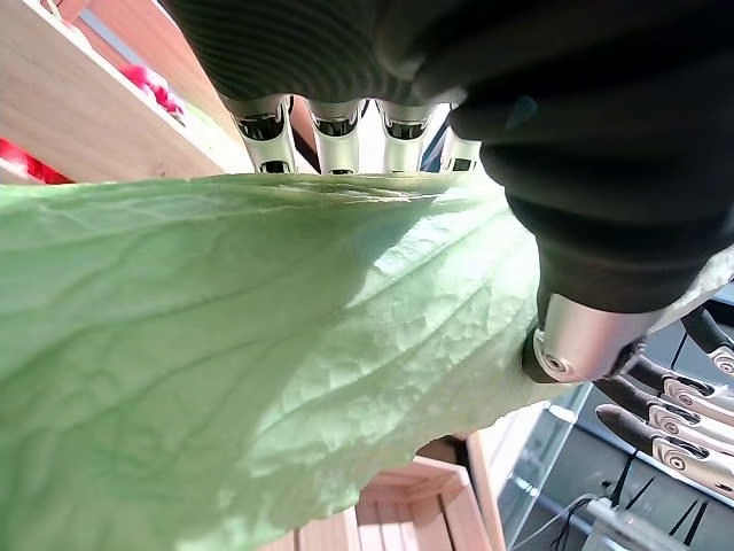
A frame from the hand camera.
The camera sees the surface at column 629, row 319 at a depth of 7.9 centimeters.
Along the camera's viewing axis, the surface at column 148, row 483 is 7.5 centimeters out.
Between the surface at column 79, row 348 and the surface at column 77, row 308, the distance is 1.0 centimeters.
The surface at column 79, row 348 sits 7.9 centimeters from the camera.
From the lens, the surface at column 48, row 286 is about 8.1 centimeters away.
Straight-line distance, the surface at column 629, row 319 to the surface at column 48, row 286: 12.9 centimeters.
